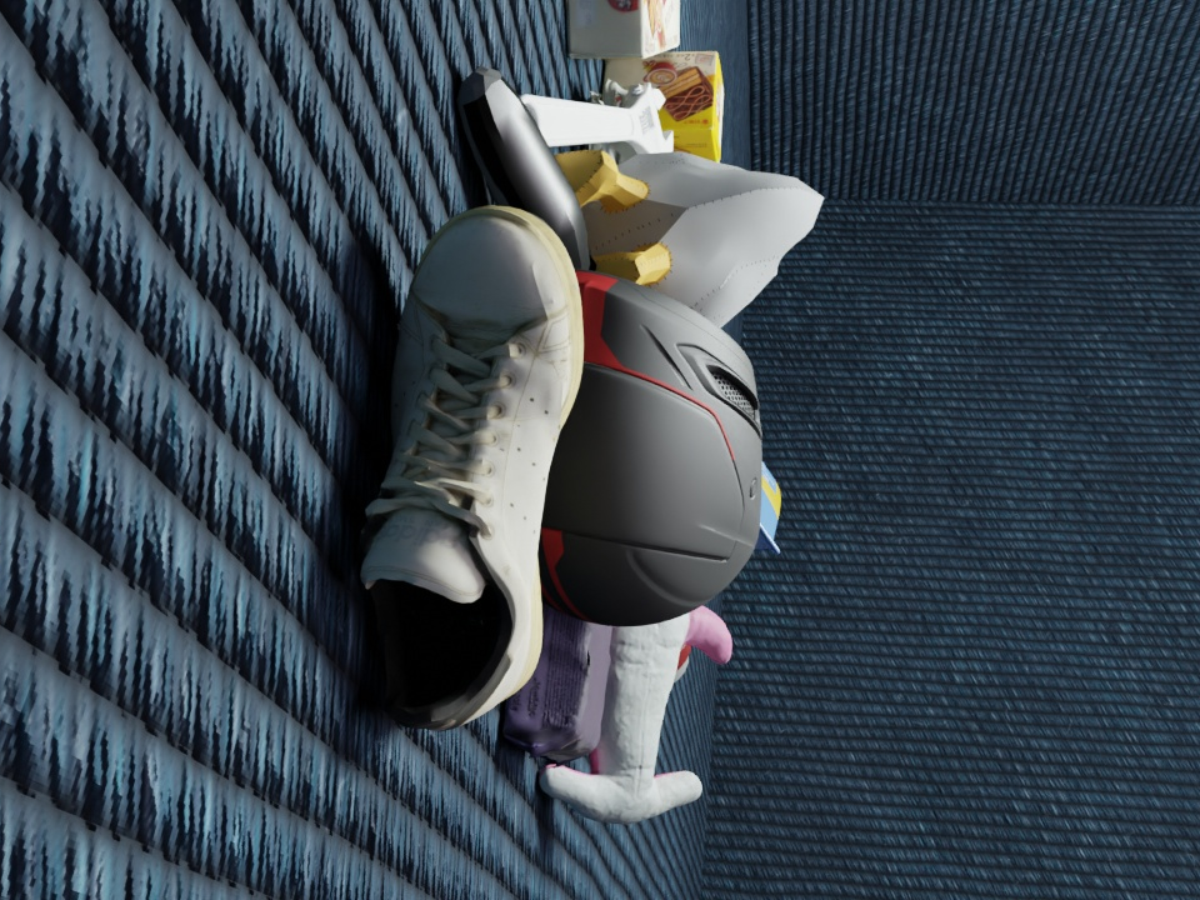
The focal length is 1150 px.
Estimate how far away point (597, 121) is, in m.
0.83
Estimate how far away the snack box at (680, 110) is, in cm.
104.4
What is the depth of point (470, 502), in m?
0.46
